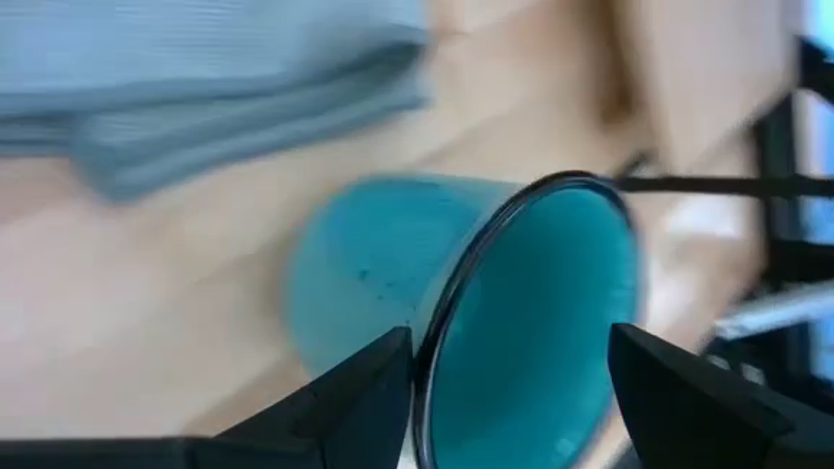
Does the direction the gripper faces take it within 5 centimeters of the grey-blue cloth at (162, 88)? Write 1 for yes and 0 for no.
0
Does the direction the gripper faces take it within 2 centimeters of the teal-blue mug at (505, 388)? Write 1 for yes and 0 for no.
0
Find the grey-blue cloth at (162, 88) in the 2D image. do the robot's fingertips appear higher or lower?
The robot's fingertips are lower in the 2D image.
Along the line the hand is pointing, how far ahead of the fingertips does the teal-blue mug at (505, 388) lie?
5.0 centimeters along the approach axis.
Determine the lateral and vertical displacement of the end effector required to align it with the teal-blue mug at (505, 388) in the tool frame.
In the tool frame, pointing the fingers straight at the teal-blue mug at (505, 388) calls for a shift of 0.4 centimeters right and 4.7 centimeters down.
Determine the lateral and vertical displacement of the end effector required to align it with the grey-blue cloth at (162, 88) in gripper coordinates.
Move the gripper 10.6 centimeters left and 5.8 centimeters up.
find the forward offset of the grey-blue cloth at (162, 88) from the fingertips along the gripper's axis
5.8 centimeters forward.
